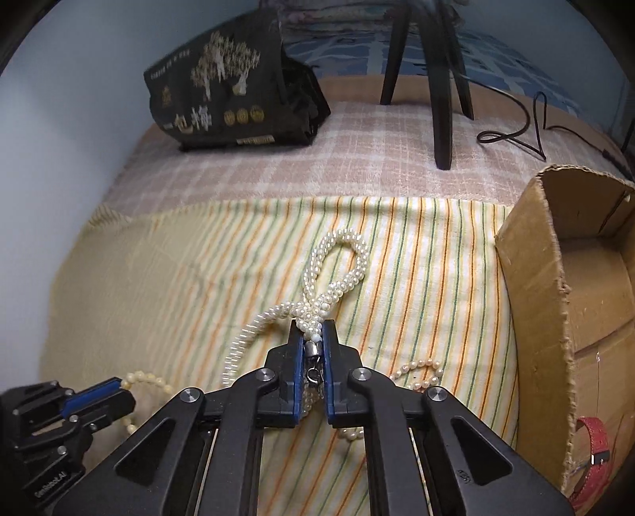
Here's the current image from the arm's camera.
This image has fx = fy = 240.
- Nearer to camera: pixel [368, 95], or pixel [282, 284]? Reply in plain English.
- Going with pixel [282, 284].
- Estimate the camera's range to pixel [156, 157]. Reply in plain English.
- 32.3 centimetres, roughly.
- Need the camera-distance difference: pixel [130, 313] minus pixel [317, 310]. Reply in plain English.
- Depth difference is 4.5 centimetres.
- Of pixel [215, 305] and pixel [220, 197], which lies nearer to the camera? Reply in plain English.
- Going with pixel [215, 305].
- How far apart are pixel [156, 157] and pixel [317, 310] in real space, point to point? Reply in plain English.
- About 38.6 centimetres.
